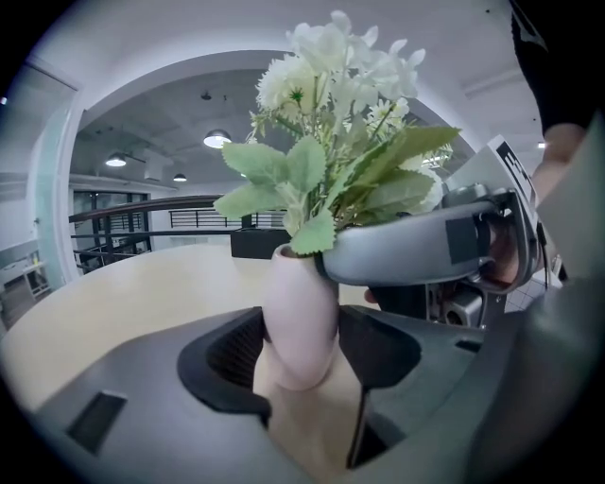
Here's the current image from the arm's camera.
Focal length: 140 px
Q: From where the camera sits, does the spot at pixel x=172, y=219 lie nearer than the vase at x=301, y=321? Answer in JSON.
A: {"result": false}
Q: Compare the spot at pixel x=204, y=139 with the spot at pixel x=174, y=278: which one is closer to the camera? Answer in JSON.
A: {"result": "spot at pixel x=174, y=278"}
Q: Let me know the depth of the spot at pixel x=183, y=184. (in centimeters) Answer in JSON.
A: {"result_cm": 435.6}
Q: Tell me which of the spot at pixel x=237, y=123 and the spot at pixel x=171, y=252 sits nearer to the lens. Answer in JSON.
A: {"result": "spot at pixel x=171, y=252"}
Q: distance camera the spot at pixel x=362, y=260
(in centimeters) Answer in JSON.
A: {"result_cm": 6.1}
